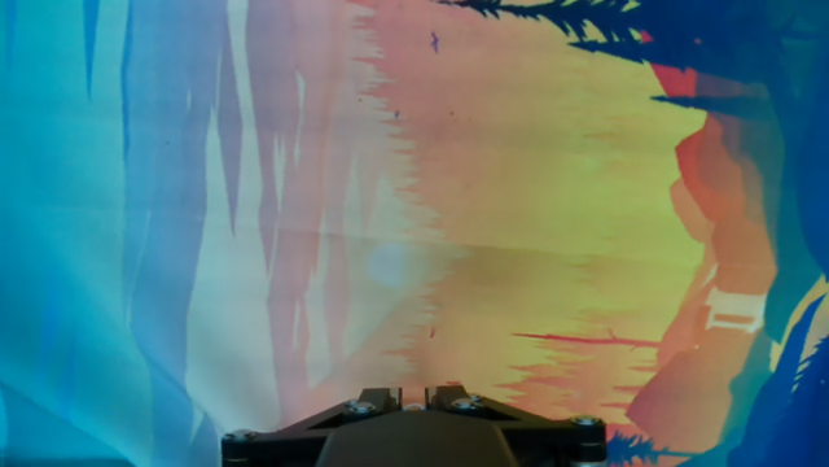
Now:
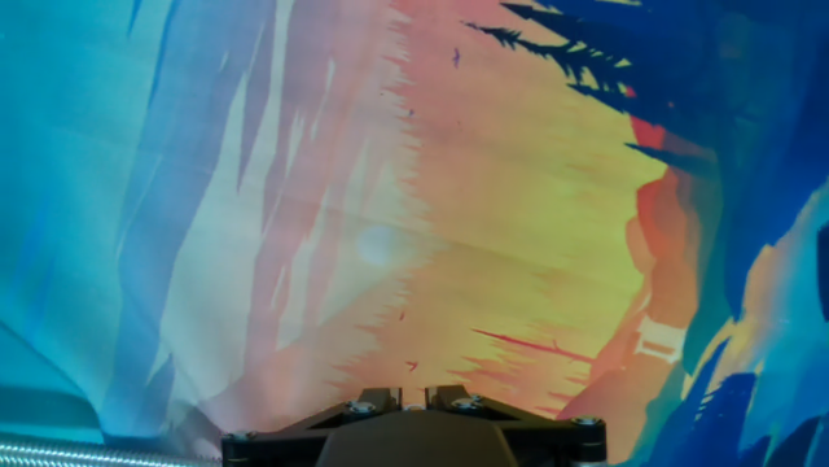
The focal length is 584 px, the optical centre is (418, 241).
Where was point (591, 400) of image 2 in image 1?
[663, 387]
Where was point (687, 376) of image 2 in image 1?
[774, 345]
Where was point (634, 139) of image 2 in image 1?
[661, 90]
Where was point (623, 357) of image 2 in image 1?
[694, 335]
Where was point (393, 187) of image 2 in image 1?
[394, 198]
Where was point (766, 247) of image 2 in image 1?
out of view
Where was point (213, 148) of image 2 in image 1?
[198, 195]
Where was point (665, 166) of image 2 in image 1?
[704, 114]
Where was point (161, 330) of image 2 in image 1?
[188, 387]
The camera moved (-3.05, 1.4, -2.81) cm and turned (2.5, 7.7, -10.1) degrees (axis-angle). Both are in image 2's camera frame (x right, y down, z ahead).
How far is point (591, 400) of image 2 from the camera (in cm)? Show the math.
Match in image 1: (663, 387)
Lens distortion: small
Corrected for the turn = (663, 387) rotated by (-2.5, -7.7, 10.1) degrees = (548, 440)
Parallax in x = 548 − 591 = -43 px
Pixels from centre = 548 − 418 = 130 px
Depth = (focal length × move right − pixels from centre × move ahead) ÷ parallax = (584 × (-3.05) − 130 × (-2.81)) ÷ (-43) = (-1781.2 − (-365.3)) ÷ (-43) = -1415.9 ÷ (-43) = 32.9 cm
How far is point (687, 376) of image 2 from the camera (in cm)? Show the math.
Match in image 1: (774, 345)
Lens distortion: small
Corrected for the turn = (774, 345) rotated by (-2.5, -7.7, 10.1) degrees = (653, 415)
Parallax in y = 415 − 376 = 39 px
Pixels from centre = 415 − 241 = 174 px
Depth = (focal length × move down − pixels from centre × move ahead) ÷ parallax = (584 × 1.4 − 174 × (-2.81)) ÷ 39 = (817.6 − (-488.94)) ÷ 39 = 1306.54 ÷ 39 = 33.5 cm
